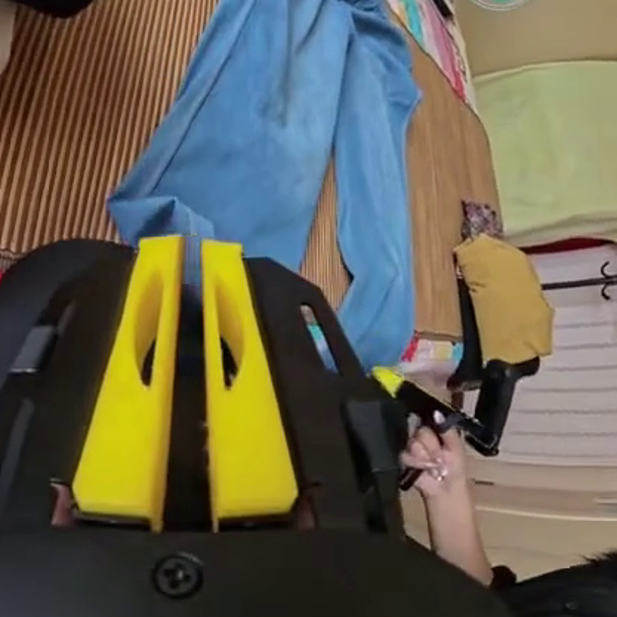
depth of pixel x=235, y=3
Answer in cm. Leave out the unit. 45.4
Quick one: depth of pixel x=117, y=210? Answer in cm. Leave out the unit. 32.0
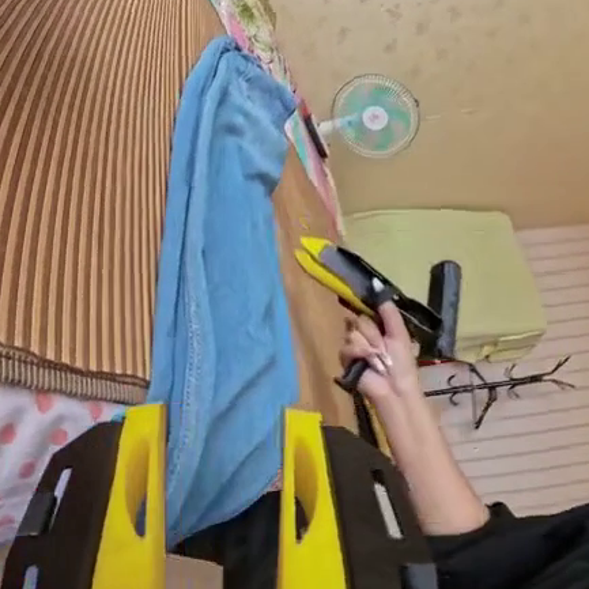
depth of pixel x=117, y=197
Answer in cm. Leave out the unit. 24.9
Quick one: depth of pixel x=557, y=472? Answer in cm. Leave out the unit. 222.7
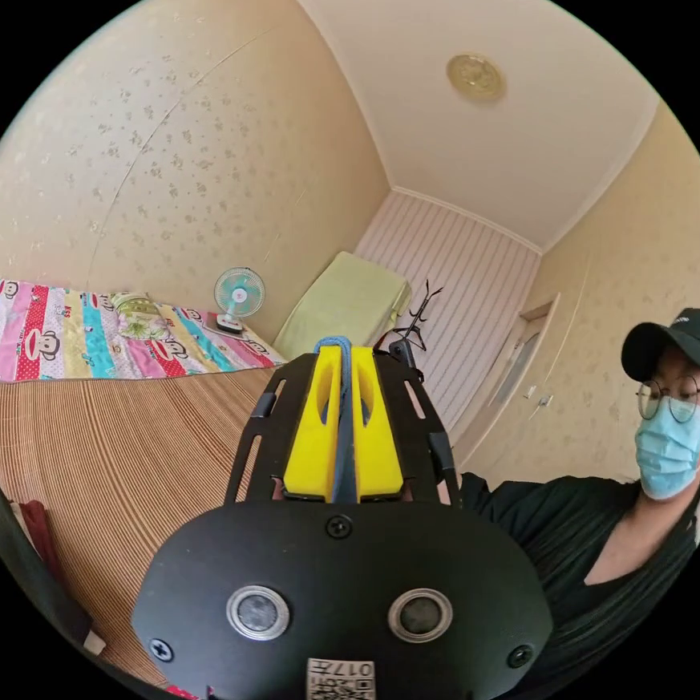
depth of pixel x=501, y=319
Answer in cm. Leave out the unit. 236.4
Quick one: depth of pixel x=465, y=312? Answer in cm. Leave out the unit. 251.0
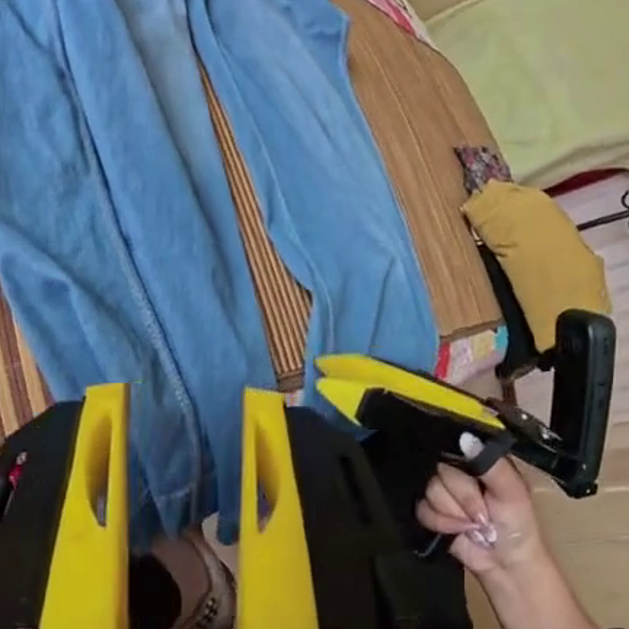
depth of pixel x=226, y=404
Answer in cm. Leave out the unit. 26.7
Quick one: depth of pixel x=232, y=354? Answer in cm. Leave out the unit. 28.1
